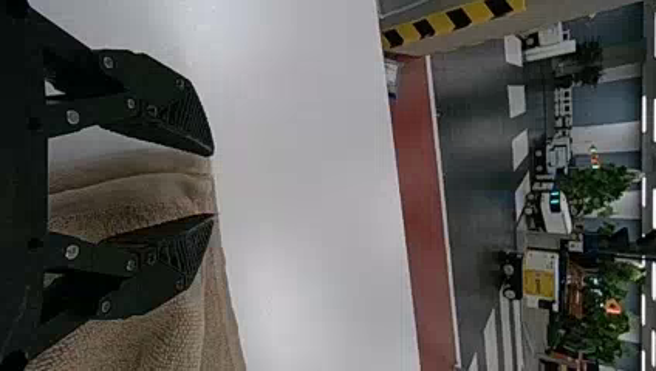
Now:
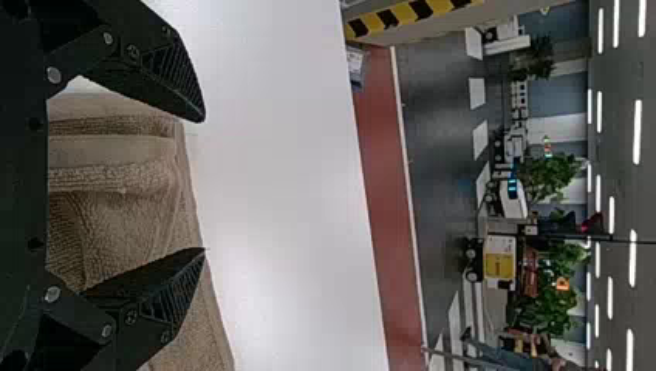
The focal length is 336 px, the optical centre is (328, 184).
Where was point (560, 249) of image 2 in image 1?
[610, 267]
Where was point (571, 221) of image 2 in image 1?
[623, 238]
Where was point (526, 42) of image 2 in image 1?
[571, 47]
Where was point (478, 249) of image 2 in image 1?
[517, 265]
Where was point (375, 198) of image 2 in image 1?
[408, 210]
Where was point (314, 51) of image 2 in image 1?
[353, 75]
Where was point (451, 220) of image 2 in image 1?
[487, 233]
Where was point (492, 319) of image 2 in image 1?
[532, 340]
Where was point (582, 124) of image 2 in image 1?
[635, 133]
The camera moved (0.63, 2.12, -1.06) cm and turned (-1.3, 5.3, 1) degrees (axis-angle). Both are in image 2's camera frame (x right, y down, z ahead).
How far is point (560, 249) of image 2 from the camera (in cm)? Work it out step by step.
Same point in image 1: (610, 267)
Lens distortion: small
Without the rotation = (610, 267) rotated by (1.3, -5.3, -1) degrees = (561, 249)
Parallax in x = 561 - 560 = 1 px, too small to triangulate
Estimated depth ~ 1158.7 cm
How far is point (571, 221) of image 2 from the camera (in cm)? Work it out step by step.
Same point in image 1: (623, 238)
Lens distortion: small
Without the rotation = (623, 238) rotated by (1.3, -5.3, -1) degrees = (572, 222)
Parallax in x = 572 - 571 = 1 px, too small to triangulate
Estimated depth ~ 559.1 cm
